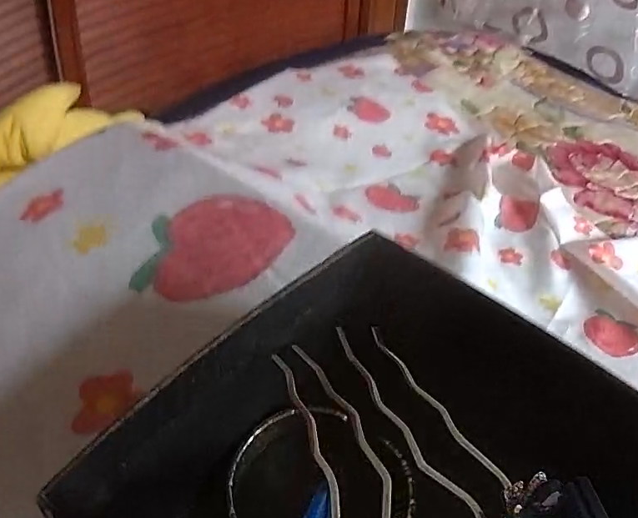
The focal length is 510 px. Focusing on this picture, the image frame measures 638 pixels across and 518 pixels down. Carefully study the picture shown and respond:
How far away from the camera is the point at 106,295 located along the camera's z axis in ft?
0.768

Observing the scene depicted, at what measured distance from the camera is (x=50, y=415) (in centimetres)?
18.6

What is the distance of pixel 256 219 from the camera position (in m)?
0.267

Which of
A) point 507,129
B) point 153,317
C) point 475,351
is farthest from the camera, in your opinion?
point 507,129

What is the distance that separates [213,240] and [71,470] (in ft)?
0.524

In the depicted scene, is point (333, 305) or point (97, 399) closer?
point (333, 305)

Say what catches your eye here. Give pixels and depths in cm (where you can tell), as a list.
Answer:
- yellow plush toy (11, 143)
- black open box (186, 468): 14.2 cm
- round bangle (253, 460)

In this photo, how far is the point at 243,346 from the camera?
14.0 cm

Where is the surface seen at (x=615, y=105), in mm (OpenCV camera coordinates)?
(657, -393, 1023)

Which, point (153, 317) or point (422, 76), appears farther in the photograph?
point (422, 76)

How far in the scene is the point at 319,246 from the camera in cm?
24.7

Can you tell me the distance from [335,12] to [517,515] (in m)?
1.228

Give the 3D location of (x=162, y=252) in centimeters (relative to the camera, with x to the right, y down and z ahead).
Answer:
(-8.0, -0.6, 25.4)

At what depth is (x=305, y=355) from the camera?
0.528ft

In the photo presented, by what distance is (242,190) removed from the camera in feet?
0.945

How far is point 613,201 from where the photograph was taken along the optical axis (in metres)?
0.753

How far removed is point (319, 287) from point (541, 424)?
77 millimetres

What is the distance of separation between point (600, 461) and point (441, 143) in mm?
797
